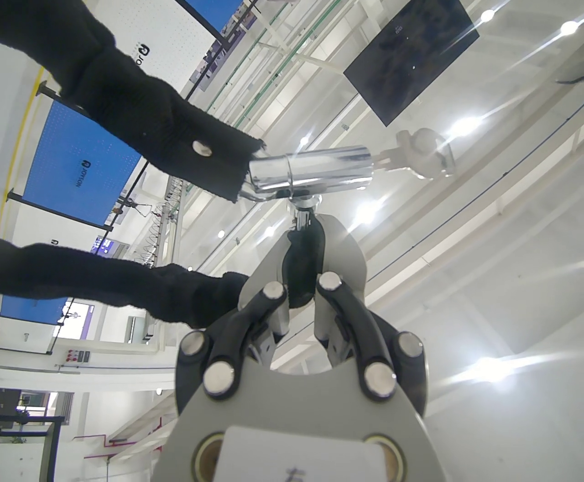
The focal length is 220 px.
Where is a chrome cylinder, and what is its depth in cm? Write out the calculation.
Pixel: (310, 172)
Edges: (302, 151), (307, 195)
Size in the image = sqrt((307 - 302)**2 + (195 - 151)**2) = 44 px
Physical size ~ 2.1 cm
Distance from the camera = focal length * physical size / size in the image = 220 * 2.1 / 44 = 10.5 cm
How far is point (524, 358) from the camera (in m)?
2.837
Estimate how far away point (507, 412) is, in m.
2.822
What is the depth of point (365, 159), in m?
0.105
